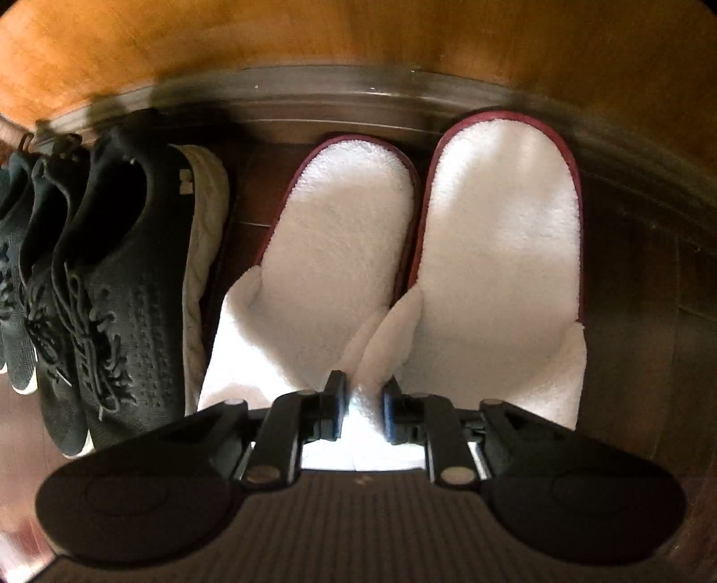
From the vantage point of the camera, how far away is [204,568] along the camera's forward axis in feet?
0.104

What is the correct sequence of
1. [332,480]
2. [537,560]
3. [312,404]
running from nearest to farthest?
[537,560] → [332,480] → [312,404]

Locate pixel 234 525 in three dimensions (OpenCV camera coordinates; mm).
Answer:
(-19, 35, 42)

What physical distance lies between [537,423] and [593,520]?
4.0 centimetres

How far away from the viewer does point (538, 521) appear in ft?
0.130

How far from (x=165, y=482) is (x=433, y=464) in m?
0.053

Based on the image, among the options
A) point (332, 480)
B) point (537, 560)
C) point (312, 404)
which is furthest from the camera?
point (312, 404)

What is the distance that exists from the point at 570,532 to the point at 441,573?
0.072 ft

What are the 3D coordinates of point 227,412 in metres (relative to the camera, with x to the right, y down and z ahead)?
(-0.035, 0.030, 0.083)

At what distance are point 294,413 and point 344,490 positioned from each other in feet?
0.115

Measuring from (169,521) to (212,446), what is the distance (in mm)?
26

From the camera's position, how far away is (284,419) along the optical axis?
3.20 inches

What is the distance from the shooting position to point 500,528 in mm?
40

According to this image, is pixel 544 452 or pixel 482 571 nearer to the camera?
pixel 482 571

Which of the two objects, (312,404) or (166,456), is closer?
(166,456)

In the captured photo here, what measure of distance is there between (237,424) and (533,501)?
71 mm

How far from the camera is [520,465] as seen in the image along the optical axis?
0.056 metres

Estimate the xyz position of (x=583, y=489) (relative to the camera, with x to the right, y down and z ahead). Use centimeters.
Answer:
(4.2, 3.5, 4.5)

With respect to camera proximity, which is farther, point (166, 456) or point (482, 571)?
point (166, 456)

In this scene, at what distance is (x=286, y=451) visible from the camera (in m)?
0.066

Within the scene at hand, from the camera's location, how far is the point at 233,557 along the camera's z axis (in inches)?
1.39

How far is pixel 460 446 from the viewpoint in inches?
2.64

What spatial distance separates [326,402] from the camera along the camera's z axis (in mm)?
101
